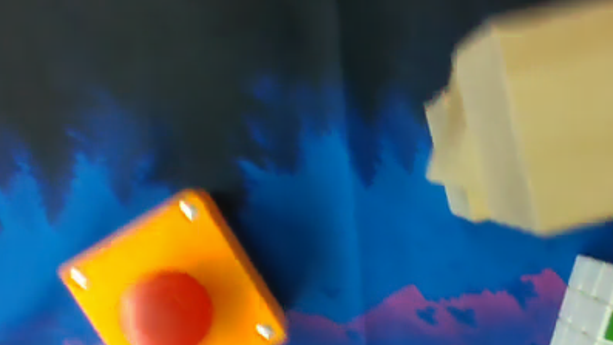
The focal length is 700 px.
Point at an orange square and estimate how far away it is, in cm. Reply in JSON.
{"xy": [181, 239], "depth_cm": 31.6}
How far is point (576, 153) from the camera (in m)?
0.203
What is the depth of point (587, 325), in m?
0.350
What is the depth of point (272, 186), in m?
0.377
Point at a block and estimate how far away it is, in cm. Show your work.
Position in the image: (578, 107)
Edge pixels: (546, 7), (600, 220)
Size in the image = sqrt((600 - 546)**2 + (220 - 7)**2) = 220 px
True size ~ 6.4 cm
Distance = focal length * true size / size in the image = 700 * 6.4 / 220 = 20.4 cm
